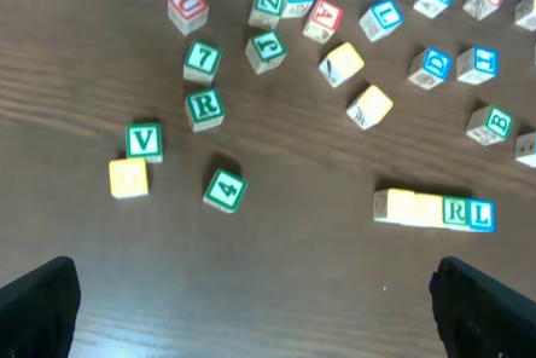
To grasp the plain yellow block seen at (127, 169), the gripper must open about 31 mm.
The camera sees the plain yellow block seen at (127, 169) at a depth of 342 mm.
